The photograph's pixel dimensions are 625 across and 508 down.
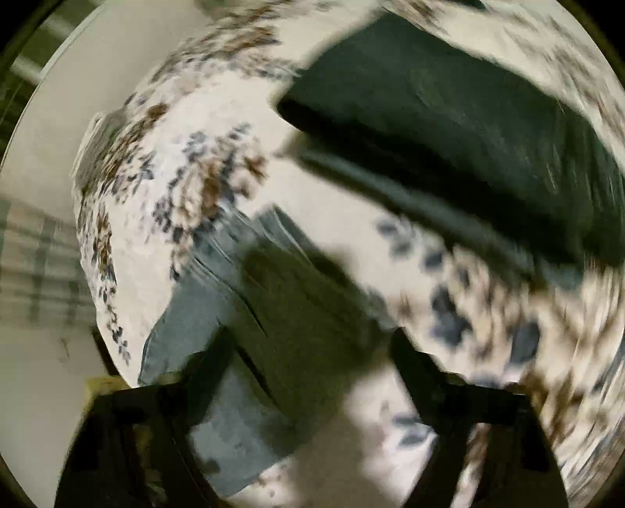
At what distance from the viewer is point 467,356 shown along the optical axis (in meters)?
0.158

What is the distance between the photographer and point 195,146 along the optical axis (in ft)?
1.037

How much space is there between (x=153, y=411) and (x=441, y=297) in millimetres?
198

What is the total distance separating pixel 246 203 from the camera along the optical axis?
25.7 cm

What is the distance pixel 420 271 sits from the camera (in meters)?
0.184

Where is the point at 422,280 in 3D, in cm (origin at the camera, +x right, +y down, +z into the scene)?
(9.3, 1.3, 18.3)

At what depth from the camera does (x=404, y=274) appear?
189mm

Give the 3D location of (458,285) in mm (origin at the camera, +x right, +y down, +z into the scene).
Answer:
(122, 17, 170)

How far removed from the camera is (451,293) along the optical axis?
171 mm

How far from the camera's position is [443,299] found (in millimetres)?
173

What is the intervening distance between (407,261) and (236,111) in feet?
1.023

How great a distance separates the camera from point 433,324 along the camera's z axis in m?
0.174

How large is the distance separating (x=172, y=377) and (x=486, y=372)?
22.1 centimetres

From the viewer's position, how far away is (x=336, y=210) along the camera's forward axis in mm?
218

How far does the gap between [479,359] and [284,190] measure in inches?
9.71

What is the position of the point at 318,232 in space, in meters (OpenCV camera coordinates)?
(0.008, -0.030, 0.221)
